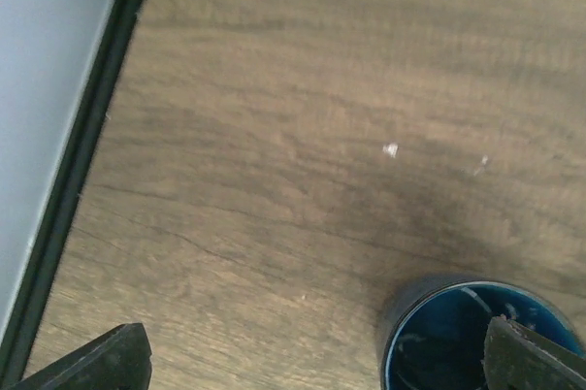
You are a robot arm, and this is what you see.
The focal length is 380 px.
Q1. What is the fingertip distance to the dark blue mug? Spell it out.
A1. Seven inches.

